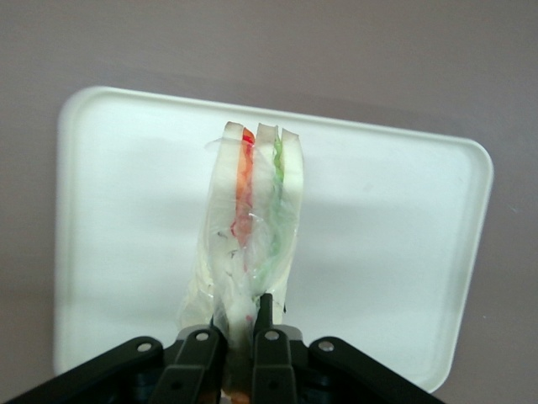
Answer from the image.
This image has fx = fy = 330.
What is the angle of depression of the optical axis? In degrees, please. ~79 deg
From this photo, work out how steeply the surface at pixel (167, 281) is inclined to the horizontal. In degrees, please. ~1 deg
